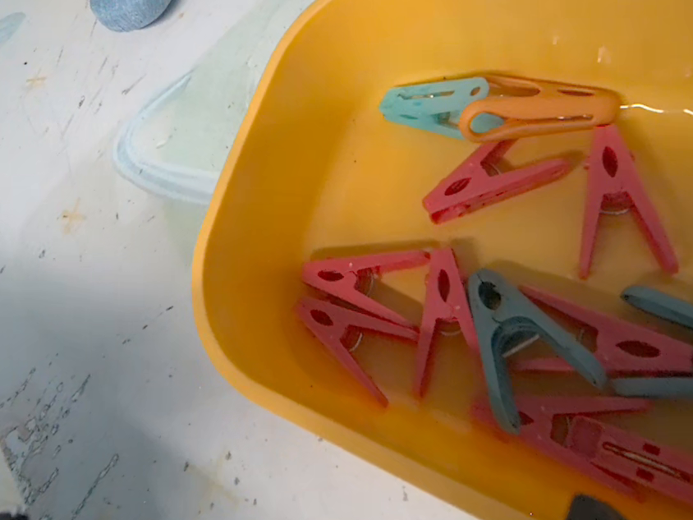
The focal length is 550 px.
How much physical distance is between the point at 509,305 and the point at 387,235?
0.06m

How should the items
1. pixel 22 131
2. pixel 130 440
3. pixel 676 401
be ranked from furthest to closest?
pixel 22 131
pixel 130 440
pixel 676 401

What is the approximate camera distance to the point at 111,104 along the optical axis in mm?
358

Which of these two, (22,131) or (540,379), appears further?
(22,131)

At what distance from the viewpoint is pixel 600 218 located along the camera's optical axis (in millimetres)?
226

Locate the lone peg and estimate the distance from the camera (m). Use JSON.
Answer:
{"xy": [610, 170], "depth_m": 0.226}

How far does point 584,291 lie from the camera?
22.2cm

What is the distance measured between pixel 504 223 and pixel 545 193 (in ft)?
0.06

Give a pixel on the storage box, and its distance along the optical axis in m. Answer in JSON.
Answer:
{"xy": [256, 180], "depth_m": 0.227}

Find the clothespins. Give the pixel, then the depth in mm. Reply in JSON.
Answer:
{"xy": [553, 334], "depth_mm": 205}

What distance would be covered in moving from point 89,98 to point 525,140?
294 mm

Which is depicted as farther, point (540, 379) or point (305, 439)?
point (305, 439)

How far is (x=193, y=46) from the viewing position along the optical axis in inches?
13.61

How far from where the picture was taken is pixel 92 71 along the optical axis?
0.38 metres

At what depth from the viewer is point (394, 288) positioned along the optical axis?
0.25m

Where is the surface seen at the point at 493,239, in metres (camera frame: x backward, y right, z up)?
(-0.239, 0.059, 0.009)

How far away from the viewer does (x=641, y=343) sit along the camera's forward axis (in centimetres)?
20.3

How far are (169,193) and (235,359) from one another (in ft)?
0.51

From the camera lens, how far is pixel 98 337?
0.996 feet

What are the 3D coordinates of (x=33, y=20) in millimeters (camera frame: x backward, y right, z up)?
(-428, -266, 189)
